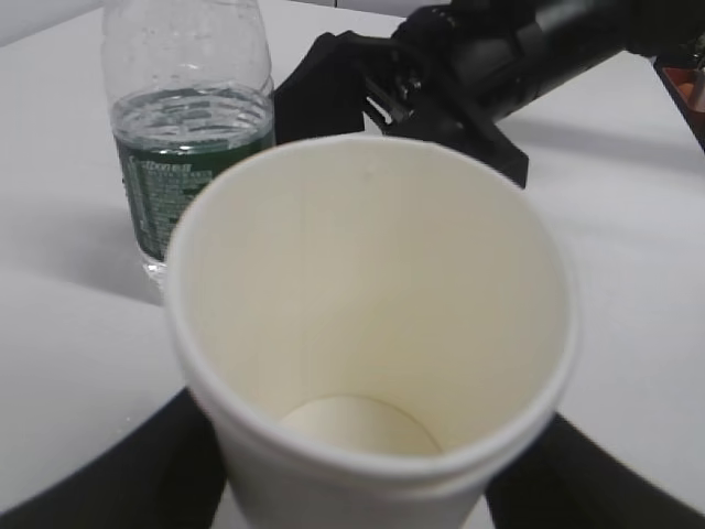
1. Compute the depth of the cup at 369,308 in camera coordinates. Give it in cm.
13.3 cm.
2. At which pixel can you see a bottle, and how far away, in cm?
193,143, 19.0 cm
3. What distance is there between point 204,159 and point 149,31? Give it in cm.
Close to 4.4 cm.
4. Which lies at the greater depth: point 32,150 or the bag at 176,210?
I can't find the bag in this picture.
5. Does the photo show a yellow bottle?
Nope
